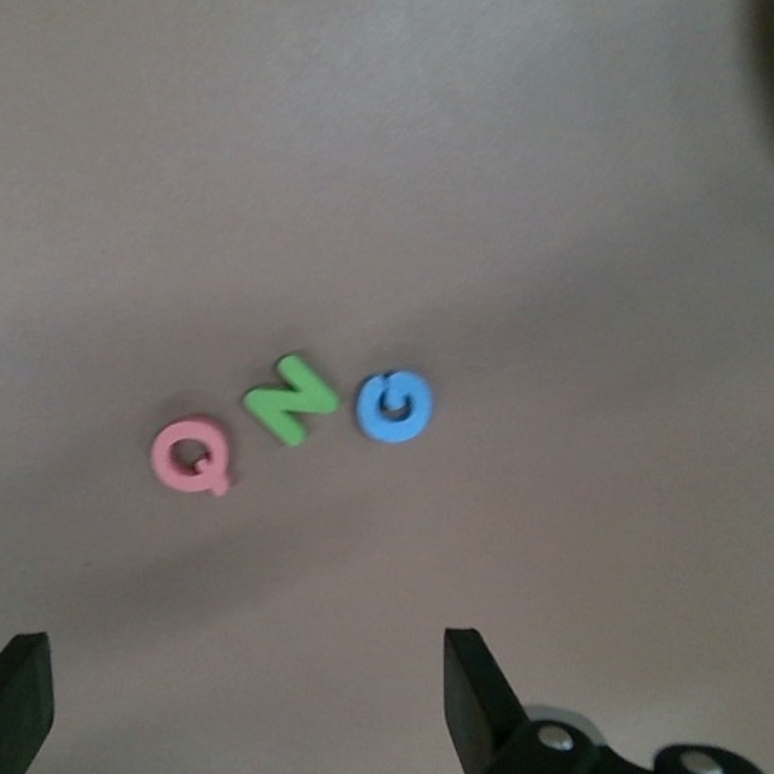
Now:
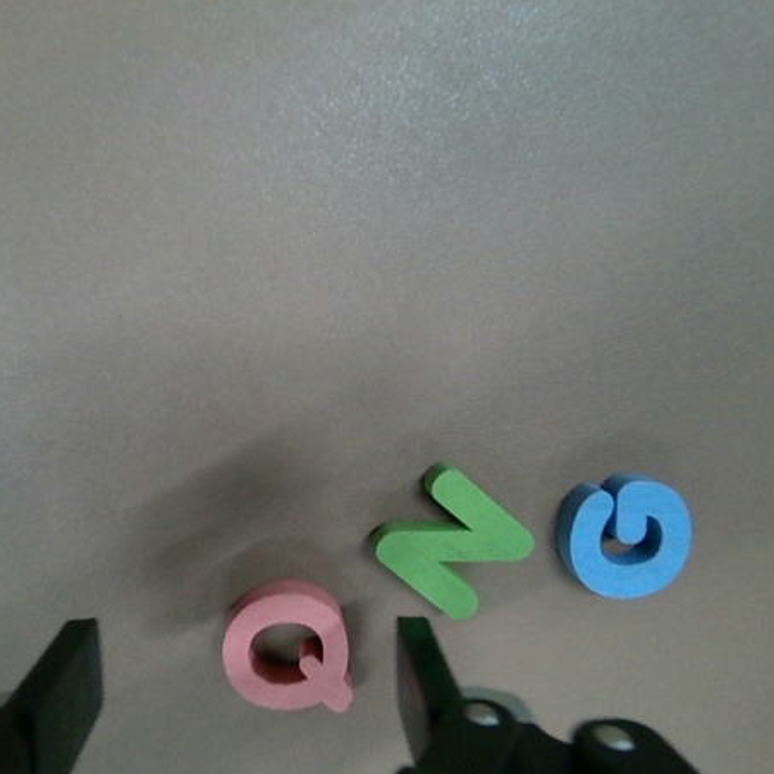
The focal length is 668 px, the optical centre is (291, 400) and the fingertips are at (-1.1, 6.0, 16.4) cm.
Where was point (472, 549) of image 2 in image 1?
[300, 404]
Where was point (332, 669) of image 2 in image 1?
[217, 469]
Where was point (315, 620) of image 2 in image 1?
[208, 438]
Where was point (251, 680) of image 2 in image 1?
[166, 471]
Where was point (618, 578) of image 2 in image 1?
[386, 429]
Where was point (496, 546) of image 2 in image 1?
[315, 403]
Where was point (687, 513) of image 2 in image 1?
[429, 393]
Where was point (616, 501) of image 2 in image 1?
[387, 383]
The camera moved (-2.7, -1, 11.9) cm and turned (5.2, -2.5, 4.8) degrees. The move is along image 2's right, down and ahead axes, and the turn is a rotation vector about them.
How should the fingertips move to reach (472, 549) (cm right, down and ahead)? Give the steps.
Same point in image 1: (300, 404)
Lens distortion: small
Corrected for the turn = (300, 404) rotated by (-5.2, 2.5, -4.8) degrees = (332, 463)
Disparity in x = 332 - 472 = -140 px
Pixels from centre = 332 - 291 = 41 px
Depth = (focal length × move right - pixels from centre × move ahead) / disparity = (668 × (-2.7) - 41 × 11.9) / (-140) = (-1803.6 - 487.9) / (-140) = -2291.5 / (-140) = 16.4 cm
Right of the camera = (x - centre x) × depth / focal length = (472 - 291) × 16.4 / 668 = 4.4 cm
Down from the camera = (y - centre y) × depth / focal length = (549 - 400) × 16.4 / 668 = 3.7 cm
From the fingertips = (right, down, depth) - fingertips = (4.4, 3.7, 16.4) - (-1.1, 6.0, 16.4) = (5.5, -2.3, 0.0) cm
Between the fingers? no
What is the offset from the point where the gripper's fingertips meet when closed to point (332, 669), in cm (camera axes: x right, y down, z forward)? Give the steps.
Same point in image 1: (217, 469)
Lens distortion: small
Corrected for the turn = (217, 469) rotated by (-5.2, 2.5, -4.8) degrees = (254, 535)
Disparity in y = 535 - 669 = -134 px
Pixels from centre = 535 - 400 = 135 px
Depth = (focal length × move down - pixels from centre × move ahead) / disparity = (668 × (-1) - 135 × 11.9) / (-134) = (-668 - 1606.5) / (-134) = -2274.5 / (-134) = 17.0 cm
Right of the camera = (x - centre x) × depth / focal length = (332 - 291) × 17.0 / 668 = 1.0 cm
Down from the camera = (y - centre y) × depth / focal length = (669 - 400) × 17.0 / 668 = 6.8 cm
From the fingertips = (right, down, depth) - fingertips = (1.0, 6.8, 17.0) - (-1.1, 6.0, 16.4) = (2.1, 0.8, 0.6) cm
Between the fingers? maybe
